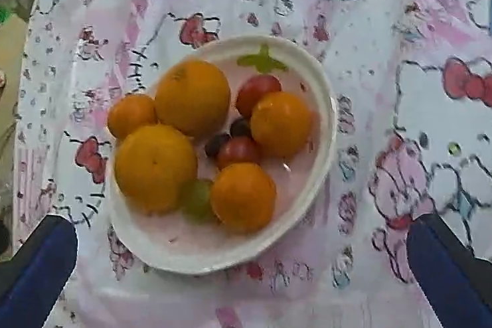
If the gripper ignored the item closer to the image's bottom edge, which of the red tomato @ 259,85 or the orange @ 244,193 would it pick?
The red tomato
Would a line sliding down from the top of the photo reach the red tomato @ 259,85 before the orange @ 244,193?
Yes
